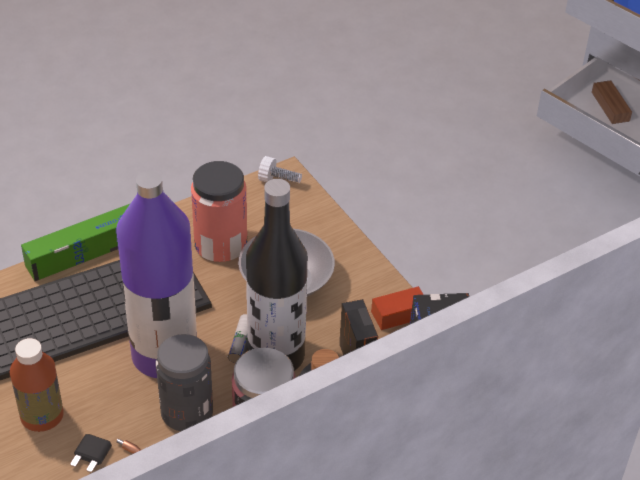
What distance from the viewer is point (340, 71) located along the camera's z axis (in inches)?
132.07

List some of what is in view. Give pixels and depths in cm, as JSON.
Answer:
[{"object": "bolt", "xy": [275, 171], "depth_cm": 192.8}, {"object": "battery", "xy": [239, 340], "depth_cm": 169.6}]

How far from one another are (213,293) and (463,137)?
1.522 m

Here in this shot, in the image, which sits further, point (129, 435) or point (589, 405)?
point (129, 435)

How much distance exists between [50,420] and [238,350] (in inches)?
10.10

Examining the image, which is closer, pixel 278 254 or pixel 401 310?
pixel 278 254

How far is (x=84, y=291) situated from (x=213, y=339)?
192 millimetres

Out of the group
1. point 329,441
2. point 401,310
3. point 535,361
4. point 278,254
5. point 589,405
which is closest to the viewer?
point 329,441

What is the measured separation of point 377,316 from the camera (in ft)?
5.714

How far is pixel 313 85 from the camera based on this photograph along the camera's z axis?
331.0cm

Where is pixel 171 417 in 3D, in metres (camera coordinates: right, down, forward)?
(-0.184, 0.220, 1.594)

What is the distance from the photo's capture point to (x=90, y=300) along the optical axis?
1744 mm

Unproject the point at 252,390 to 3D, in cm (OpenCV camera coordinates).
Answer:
(-8.1, 18.0, 154.1)

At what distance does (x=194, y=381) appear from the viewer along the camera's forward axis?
1544 millimetres

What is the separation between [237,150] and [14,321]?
1.462 meters

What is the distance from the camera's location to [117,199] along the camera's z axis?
9.810 feet

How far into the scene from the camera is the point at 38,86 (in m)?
3.276

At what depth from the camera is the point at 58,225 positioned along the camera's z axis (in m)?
2.924
